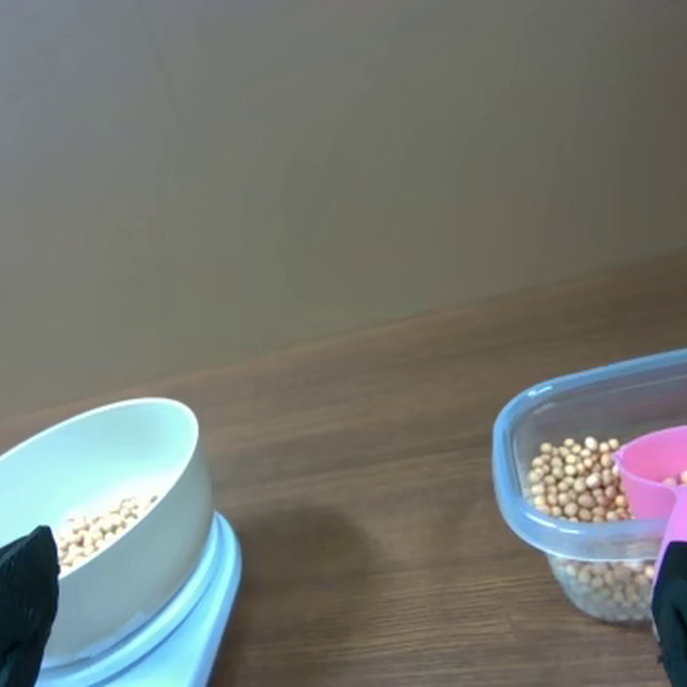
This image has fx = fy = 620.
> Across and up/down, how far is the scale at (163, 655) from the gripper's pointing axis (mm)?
99 millimeters to the left, then 200 millimeters down
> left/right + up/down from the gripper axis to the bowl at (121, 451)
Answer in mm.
157 millimeters to the left, then 161 millimeters down
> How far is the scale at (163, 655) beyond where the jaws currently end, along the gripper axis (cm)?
14.3 centimeters
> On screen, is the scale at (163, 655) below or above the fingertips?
below
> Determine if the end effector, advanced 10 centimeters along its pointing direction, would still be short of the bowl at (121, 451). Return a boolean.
true
